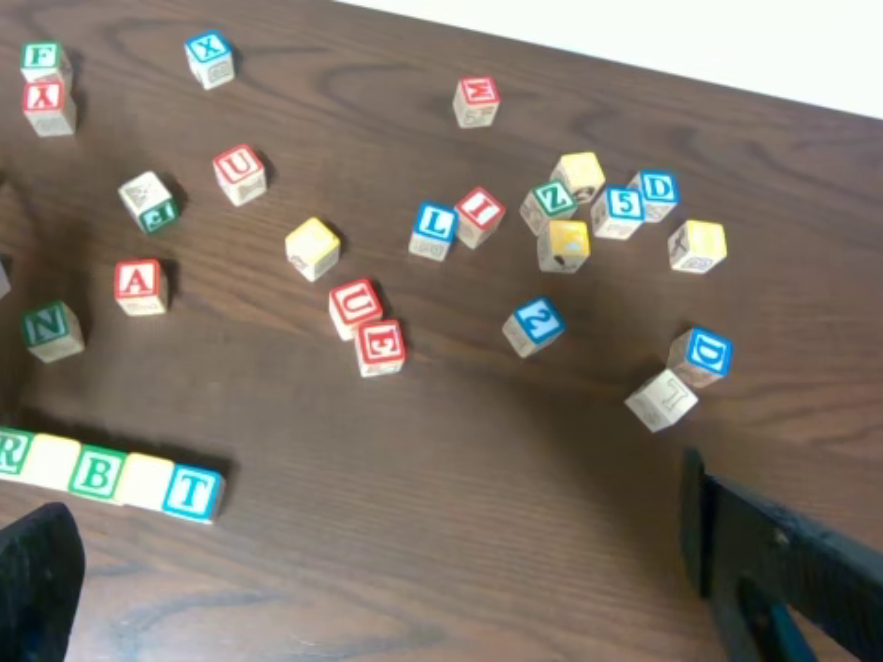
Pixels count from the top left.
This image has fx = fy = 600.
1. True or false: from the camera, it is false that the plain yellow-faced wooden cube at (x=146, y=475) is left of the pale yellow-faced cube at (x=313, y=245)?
false
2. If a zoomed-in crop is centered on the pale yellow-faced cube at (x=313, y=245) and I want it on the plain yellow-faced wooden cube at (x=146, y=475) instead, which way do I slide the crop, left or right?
left
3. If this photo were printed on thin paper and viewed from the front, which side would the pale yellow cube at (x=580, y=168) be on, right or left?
right
